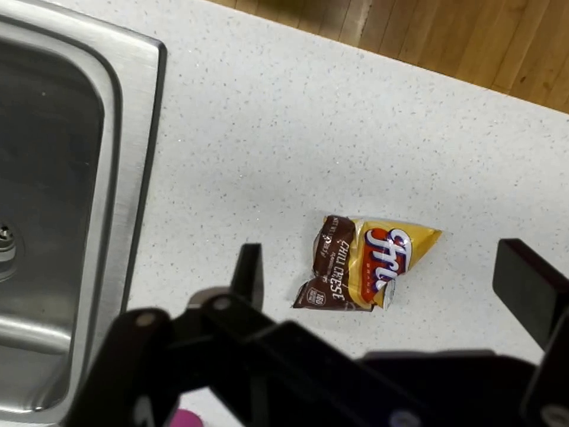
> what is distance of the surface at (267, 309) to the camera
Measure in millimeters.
That's 472 mm.
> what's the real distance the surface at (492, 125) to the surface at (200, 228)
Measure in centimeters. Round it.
Close to 31 cm.
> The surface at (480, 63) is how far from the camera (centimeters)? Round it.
Estimated at 118 cm.
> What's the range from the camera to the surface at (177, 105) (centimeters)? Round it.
Estimated at 41 cm.
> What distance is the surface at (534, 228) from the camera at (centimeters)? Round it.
It's roughly 45 cm from the lens.
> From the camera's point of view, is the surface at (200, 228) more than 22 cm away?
Yes.
